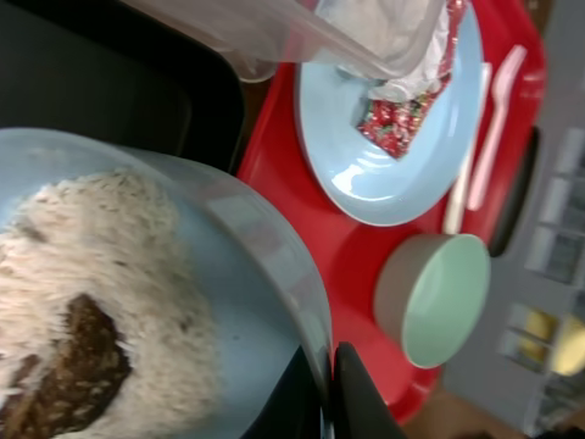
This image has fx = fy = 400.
Q1. How far into the scene is the spot at pixel (401, 195), counting from the camera?
[a] 2640 mm [b] 1290 mm [c] 308 mm [d] 630 mm
A1. c

Q2. Give me the depth of the spot at pixel (268, 39).
[a] 187 mm [b] 328 mm
A2. a

Q3. Which of the spot at pixel (129, 385) or the spot at pixel (433, 65) is the shorter distance from the camera?
[a] the spot at pixel (129, 385) [b] the spot at pixel (433, 65)
A3. a

Q4. Under 600 mm from the camera, the spot at pixel (414, 203)?
[a] Yes [b] No
A4. a

Q5. Can you measure the spot at pixel (524, 293) to the spot at pixel (414, 203)?
[a] 85 mm [b] 186 mm
A5. b

Q6. How much distance separates the camera from the spot at pixel (48, 349)?
[a] 199 mm [b] 297 mm [c] 133 mm
A6. c

Q7. How far is the spot at pixel (401, 195) to the spot at pixel (129, 385)?
[a] 117 mm [b] 233 mm [c] 462 mm
A7. b

Q8. Range to the spot at pixel (524, 293)?
[a] 224 mm [b] 386 mm
A8. b

